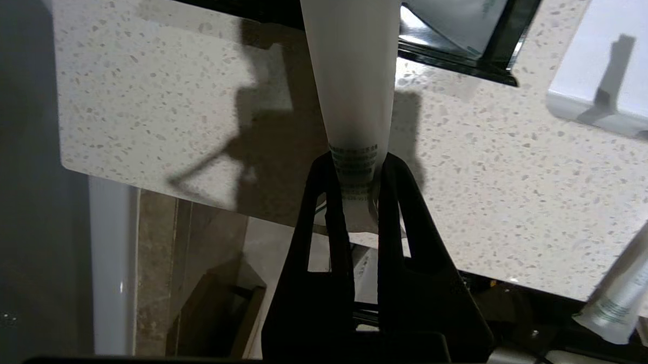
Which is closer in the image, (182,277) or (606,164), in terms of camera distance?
(606,164)

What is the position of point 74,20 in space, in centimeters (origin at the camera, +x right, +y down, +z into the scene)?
(-15.9, -10.3, 22.5)

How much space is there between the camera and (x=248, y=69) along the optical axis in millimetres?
227

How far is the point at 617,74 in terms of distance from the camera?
0.21 metres

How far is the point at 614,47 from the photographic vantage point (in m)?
0.20

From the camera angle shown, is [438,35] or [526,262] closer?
[438,35]

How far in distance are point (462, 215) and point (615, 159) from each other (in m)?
0.10

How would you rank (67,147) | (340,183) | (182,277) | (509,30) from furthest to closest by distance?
(182,277)
(67,147)
(509,30)
(340,183)

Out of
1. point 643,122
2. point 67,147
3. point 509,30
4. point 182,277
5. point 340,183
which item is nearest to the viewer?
point 340,183

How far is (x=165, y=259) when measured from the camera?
0.62 m

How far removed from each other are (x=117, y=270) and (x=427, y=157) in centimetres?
58.6

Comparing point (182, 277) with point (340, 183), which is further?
point (182, 277)

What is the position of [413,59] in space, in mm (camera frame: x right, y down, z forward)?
(52, -71, 201)

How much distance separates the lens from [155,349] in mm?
715

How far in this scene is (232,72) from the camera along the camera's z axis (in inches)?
9.01

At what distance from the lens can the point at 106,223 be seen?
1.847 ft

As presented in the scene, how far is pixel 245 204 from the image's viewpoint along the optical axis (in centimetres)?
26.6

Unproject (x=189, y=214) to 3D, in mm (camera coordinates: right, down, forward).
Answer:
(-243, 58, 642)

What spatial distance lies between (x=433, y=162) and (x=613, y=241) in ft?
0.48

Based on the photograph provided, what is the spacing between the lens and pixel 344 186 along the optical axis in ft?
0.39

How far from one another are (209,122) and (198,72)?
0.03 m

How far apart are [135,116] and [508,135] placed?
0.26 meters

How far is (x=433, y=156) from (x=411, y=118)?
0.03 m
